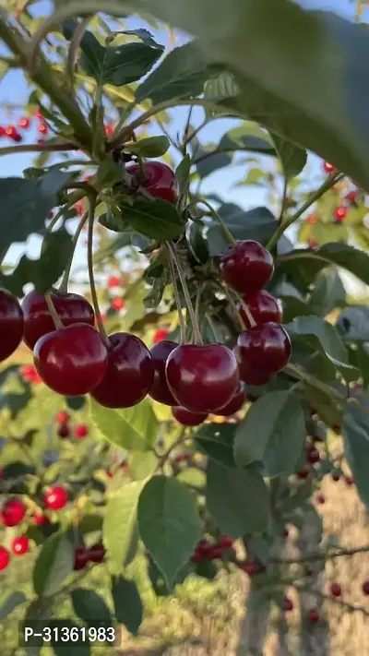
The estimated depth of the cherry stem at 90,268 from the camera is 0.278 m.
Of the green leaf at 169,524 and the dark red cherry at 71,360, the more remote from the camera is the green leaf.
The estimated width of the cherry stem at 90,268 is 0.001 m.
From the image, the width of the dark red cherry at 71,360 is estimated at 0.021 m.
